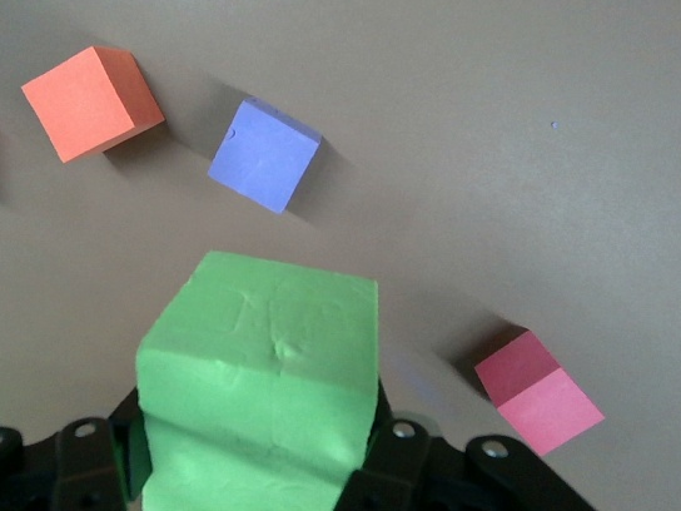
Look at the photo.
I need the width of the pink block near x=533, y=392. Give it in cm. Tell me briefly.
Something like 5.8 centimetres.

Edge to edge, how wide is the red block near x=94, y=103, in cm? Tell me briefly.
Probably around 8.2 centimetres.

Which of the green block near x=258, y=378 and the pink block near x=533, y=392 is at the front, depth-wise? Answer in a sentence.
That's the green block.

